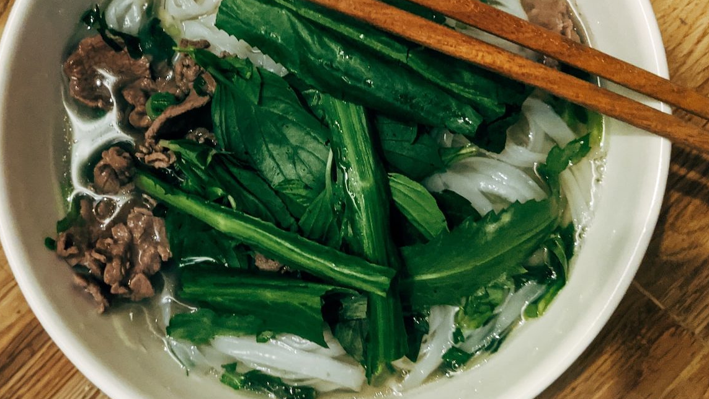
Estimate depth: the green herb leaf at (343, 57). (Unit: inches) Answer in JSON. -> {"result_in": 8.3}
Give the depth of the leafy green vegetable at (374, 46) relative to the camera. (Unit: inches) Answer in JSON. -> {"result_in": 8.3}
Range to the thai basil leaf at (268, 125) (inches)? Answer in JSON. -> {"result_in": 8.6}
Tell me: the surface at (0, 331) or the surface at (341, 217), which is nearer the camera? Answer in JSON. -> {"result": "surface at (341, 217)"}
